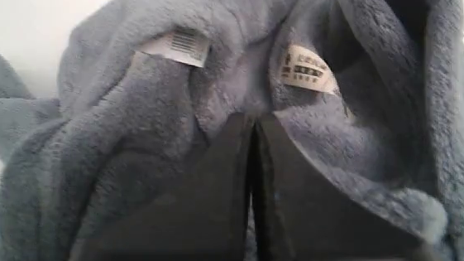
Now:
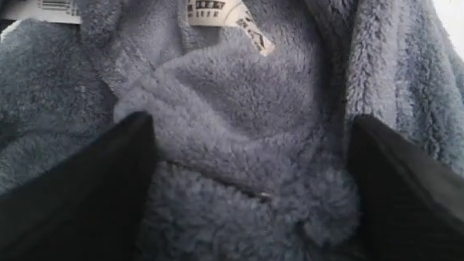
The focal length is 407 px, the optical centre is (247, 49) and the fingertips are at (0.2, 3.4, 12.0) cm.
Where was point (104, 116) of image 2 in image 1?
[192, 145]
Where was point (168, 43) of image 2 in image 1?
[252, 92]
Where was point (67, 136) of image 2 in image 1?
[159, 157]
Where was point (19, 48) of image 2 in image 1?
[152, 78]
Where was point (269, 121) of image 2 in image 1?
[359, 171]
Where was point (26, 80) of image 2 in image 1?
[153, 107]
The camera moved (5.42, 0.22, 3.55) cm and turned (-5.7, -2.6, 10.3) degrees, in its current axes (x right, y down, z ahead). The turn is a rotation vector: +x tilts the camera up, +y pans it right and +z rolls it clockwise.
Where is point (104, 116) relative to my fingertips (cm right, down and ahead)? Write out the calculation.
Match in image 1: (192, 145)
Lens distortion: small
With the camera's turn undone = (192, 145) rotated by (5.7, 2.6, -10.3) degrees = (226, 109)
Disparity in x = 226 - 104 = 122 px
Pixels from centre = 226 - 247 = -21 px
Depth = (focal length * move right - pixels from centre * move ahead) / disparity = (407 * 5.42 - (-21) * 3.55) / 122 = (2205.94 - (-74.55)) / 122 = 2280.49 / 122 = 18.7 cm
Right of the camera = (x - centre x) * depth / focal length = (104 - 247) * 18.7 / 407 = -6.6 cm
Down from the camera = (y - centre y) * depth / focal length = (116 - 49) * 18.7 / 407 = 3.1 cm
From the fingertips = (right, down, depth) - fingertips = (-6.6, 3.1, 18.7) - (0.2, 3.4, 12.0) = (-6.8, -0.3, 6.7) cm
Between the fingers? no
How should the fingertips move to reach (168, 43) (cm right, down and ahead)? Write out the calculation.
Match in image 1: (252, 92)
Lens distortion: small
With the camera's turn undone = (252, 92) rotated by (5.7, 2.6, -10.3) degrees = (274, 48)
Disparity in x = 274 - 168 = 106 px
Pixels from centre = 274 - 247 = 27 px
Depth = (focal length * move right - pixels from centre * move ahead) / disparity = (407 * 5.42 - 27 * 3.55) / 106 = (2205.94 - 95.85) / 106 = 2110.09 / 106 = 19.9 cm
Right of the camera = (x - centre x) * depth / focal length = (168 - 247) * 19.9 / 407 = -3.9 cm
Down from the camera = (y - centre y) * depth / focal length = (43 - 49) * 19.9 / 407 = -0.3 cm
From the fingertips = (right, down, depth) - fingertips = (-3.9, -0.3, 19.9) - (0.2, 3.4, 12.0) = (-4.1, -3.7, 7.9) cm
Between the fingers? no
